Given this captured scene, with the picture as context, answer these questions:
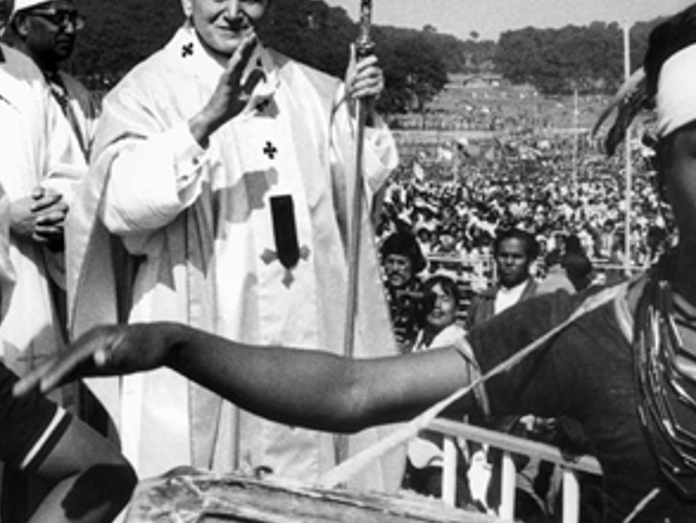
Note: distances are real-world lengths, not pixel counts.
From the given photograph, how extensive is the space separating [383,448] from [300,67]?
9.31 ft

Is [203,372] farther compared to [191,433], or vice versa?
[191,433]

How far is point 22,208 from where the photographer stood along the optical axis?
4240mm

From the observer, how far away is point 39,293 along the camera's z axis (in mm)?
4286

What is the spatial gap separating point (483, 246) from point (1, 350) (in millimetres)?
16908

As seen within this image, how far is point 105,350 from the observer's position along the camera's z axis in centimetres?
176

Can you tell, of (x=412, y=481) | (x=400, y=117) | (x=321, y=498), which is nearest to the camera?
(x=321, y=498)

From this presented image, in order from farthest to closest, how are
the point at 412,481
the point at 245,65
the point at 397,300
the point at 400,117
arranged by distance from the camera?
the point at 400,117
the point at 397,300
the point at 412,481
the point at 245,65

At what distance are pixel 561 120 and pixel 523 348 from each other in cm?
7911

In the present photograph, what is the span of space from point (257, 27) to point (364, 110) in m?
0.50

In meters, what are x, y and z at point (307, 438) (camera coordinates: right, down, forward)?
(-0.13, 0.56, 4.28)

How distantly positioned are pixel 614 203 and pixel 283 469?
31905 mm

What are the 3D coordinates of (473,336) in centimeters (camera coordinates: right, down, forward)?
(18, 11, 199)

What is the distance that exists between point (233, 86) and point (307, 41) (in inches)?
226

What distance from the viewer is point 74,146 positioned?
4.67 meters

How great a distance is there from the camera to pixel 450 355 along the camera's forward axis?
200cm

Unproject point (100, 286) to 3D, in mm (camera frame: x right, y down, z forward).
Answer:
(-780, 78, 4212)

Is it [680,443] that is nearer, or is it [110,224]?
[680,443]

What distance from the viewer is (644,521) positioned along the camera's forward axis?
1918 millimetres

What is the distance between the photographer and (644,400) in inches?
74.3

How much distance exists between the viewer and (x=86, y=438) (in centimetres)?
200

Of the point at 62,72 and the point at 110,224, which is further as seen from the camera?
the point at 62,72

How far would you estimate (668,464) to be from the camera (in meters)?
1.86
